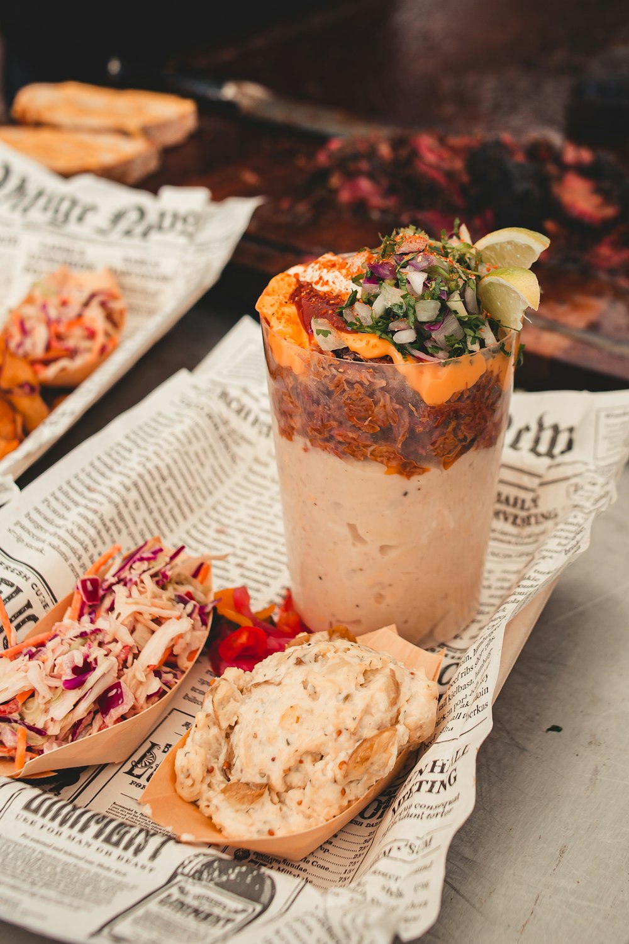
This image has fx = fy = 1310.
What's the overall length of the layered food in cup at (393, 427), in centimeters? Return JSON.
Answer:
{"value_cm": 15.0}
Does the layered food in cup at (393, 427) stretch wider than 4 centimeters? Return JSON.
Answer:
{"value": true}
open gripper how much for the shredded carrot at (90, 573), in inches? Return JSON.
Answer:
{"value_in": 0.2}
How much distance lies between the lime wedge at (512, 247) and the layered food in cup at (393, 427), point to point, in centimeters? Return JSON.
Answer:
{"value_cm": 8.3}
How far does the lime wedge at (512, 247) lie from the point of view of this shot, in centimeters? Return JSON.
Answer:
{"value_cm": 49.1}
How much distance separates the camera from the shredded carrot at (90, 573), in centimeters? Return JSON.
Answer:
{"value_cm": 54.2}
